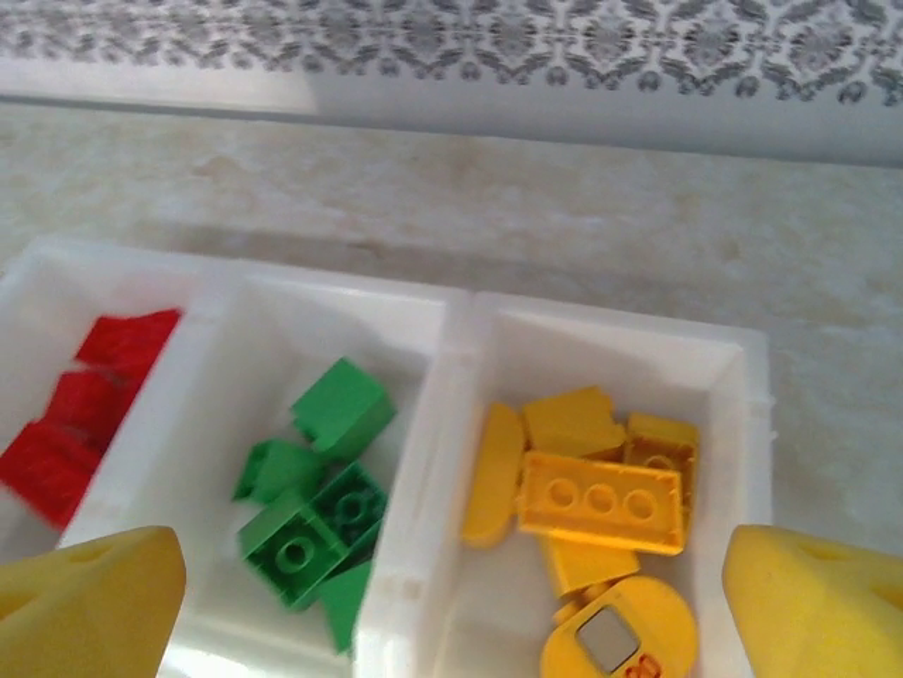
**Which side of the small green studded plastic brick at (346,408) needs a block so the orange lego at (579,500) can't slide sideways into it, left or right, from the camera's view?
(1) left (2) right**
2

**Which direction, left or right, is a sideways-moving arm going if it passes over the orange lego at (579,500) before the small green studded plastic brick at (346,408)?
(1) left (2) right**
1

